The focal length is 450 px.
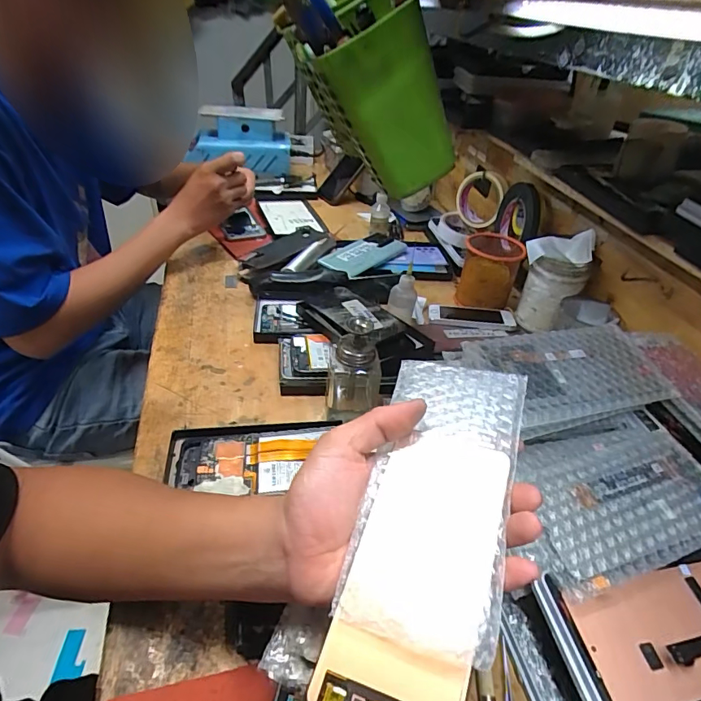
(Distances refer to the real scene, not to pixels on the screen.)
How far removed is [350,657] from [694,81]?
11.74 inches

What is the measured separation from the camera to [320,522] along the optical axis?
25.6cm

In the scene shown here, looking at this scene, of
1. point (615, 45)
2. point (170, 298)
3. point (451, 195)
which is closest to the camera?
point (615, 45)

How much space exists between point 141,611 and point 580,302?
1.851 feet

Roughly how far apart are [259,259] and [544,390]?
49.8cm

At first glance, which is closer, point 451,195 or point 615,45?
point 615,45

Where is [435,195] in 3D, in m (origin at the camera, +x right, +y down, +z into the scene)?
(0.182, -0.331, 0.970)

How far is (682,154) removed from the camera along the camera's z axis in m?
0.474

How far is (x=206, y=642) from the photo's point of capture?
32.4 cm

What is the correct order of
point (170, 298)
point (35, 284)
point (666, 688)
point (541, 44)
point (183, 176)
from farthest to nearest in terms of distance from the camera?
point (183, 176), point (170, 298), point (35, 284), point (666, 688), point (541, 44)

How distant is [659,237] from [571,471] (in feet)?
0.819

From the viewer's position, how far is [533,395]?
0.364 m

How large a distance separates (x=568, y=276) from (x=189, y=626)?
54.4 cm

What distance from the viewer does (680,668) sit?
283mm

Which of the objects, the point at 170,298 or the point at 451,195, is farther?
the point at 451,195

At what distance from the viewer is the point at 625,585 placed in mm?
318

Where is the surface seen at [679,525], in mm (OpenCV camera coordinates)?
(241, 129, 333)

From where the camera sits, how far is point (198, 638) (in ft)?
1.065

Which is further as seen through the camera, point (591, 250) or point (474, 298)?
point (474, 298)

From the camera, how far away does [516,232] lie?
0.709m

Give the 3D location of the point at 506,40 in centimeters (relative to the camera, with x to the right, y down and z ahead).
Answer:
(8.2, -16.3, 23.9)

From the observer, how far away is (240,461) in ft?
1.364

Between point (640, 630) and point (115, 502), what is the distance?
0.367 metres
